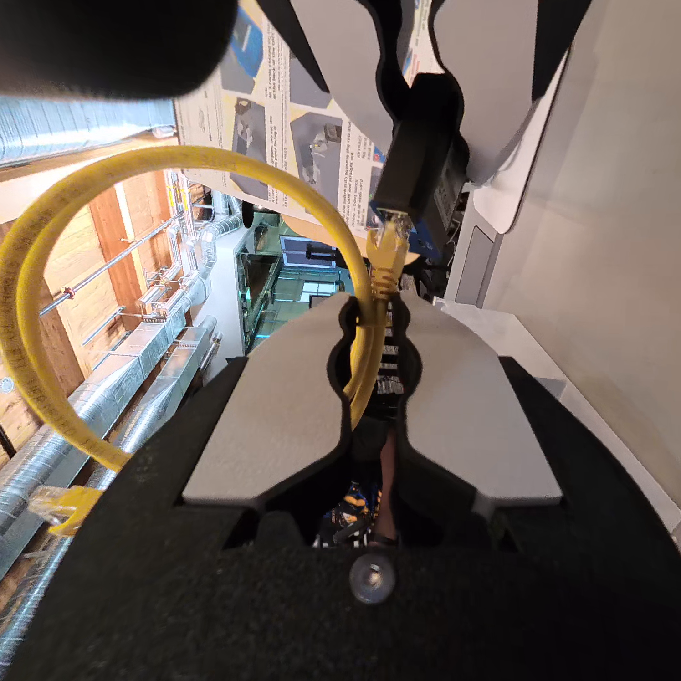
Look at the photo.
The point at (64, 377) appears at a camera distance of 145.5 in.
Checking the point at (656, 87) against the point at (288, 41), the farther from the camera turns out to be the point at (656, 87).
The distance between the camera and the point at (357, 57) comes out to 4.5 in.
The photo places the point at (619, 241) at a depth of 10.5 in.
Between the point at (398, 53) and the point at (505, 487), the greater distance from the camera belongs to the point at (398, 53).
